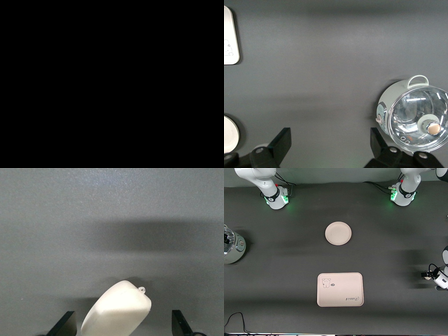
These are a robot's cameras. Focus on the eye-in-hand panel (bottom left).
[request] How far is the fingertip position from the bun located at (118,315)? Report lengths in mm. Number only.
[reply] 27
